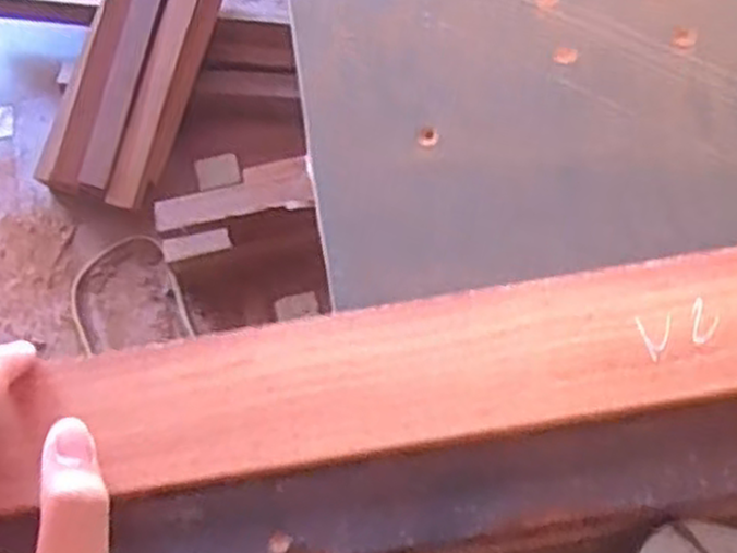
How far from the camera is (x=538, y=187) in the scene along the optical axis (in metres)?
0.376

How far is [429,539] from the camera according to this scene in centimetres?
27.5

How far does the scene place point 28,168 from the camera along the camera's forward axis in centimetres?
155.8

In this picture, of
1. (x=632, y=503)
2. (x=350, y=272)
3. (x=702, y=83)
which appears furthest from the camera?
(x=702, y=83)

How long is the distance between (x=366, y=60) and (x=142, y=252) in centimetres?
107.8

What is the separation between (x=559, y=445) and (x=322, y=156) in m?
0.170

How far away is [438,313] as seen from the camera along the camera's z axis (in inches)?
12.24

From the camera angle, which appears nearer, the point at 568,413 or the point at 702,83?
the point at 568,413

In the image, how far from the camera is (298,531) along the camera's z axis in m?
0.278

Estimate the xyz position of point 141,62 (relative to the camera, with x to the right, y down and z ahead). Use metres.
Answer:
(-0.373, -0.349, 1.453)

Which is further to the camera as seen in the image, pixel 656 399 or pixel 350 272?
pixel 350 272

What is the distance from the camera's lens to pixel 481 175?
1.250 ft

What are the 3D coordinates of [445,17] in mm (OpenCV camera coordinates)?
(36, -122, 425)

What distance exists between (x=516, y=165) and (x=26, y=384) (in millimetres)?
217

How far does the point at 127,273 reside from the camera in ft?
4.654

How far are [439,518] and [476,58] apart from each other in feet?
0.736

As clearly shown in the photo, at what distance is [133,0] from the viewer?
1.484m

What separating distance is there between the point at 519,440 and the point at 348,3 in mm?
244

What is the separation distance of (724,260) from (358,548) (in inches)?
6.43

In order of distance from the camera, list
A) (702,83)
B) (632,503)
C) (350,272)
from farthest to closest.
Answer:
(702,83) > (350,272) > (632,503)

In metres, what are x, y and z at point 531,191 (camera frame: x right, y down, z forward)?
(0.069, -0.036, 0.375)

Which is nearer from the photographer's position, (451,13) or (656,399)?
(656,399)

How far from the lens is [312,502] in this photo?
11.15 inches
